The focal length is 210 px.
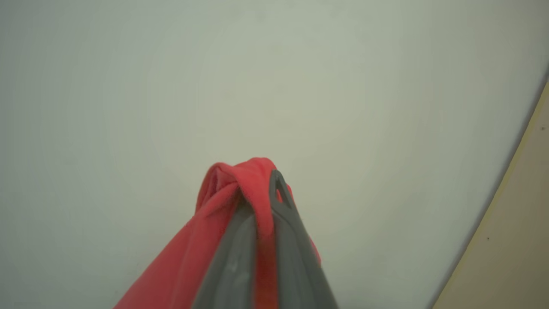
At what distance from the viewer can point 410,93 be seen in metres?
0.508

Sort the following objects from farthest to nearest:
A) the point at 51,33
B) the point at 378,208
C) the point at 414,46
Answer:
the point at 378,208, the point at 414,46, the point at 51,33

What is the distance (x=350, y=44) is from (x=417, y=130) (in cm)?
28.0

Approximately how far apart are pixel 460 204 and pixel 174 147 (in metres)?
0.841

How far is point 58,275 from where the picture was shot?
483 mm

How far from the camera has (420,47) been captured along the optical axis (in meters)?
0.478

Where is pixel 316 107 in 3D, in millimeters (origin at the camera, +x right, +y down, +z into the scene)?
(94, -145, 484)

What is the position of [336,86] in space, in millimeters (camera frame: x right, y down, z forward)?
(139, -192, 476)

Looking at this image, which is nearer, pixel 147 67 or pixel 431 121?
pixel 147 67

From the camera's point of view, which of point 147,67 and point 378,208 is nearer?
point 147,67

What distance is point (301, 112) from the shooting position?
482 millimetres

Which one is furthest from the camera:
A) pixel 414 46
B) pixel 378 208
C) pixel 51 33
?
pixel 378 208

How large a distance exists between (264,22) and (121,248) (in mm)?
613

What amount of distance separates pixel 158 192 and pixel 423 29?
72.8 centimetres

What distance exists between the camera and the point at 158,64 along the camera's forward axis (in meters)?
0.428

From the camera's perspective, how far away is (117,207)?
18.99 inches

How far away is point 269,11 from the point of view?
40.8cm

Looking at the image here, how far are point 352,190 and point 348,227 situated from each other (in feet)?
0.370

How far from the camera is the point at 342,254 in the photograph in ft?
2.027

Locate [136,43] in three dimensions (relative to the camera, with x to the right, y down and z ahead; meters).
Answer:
(-0.279, -0.254, 0.409)

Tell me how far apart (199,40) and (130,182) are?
349mm

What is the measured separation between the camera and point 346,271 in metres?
0.638

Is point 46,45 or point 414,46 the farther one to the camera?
point 414,46
